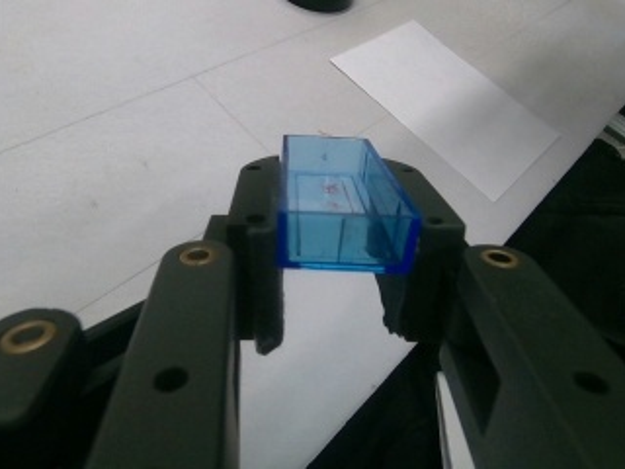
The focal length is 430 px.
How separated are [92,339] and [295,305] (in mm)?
133

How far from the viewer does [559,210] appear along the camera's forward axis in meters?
0.294

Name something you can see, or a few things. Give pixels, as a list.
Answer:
- blue cap (344, 200)

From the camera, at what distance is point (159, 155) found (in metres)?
0.220

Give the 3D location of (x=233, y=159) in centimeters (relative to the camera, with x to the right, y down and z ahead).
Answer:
(-4.3, -4.1, 23.1)

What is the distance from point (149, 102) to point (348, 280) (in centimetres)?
15.0

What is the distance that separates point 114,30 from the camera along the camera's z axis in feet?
0.854

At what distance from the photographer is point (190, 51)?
267 mm

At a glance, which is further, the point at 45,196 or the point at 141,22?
the point at 141,22

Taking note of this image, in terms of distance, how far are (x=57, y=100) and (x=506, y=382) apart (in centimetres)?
24.7

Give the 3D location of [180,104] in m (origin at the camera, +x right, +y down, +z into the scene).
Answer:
(-0.076, -0.075, 0.242)

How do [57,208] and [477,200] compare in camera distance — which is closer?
[57,208]

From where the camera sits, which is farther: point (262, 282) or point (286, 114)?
point (286, 114)

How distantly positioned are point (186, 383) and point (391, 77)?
0.972 ft

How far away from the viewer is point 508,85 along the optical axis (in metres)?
0.339

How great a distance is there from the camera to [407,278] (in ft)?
0.301

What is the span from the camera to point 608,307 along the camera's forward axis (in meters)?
0.245

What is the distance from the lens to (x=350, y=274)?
8.37 inches
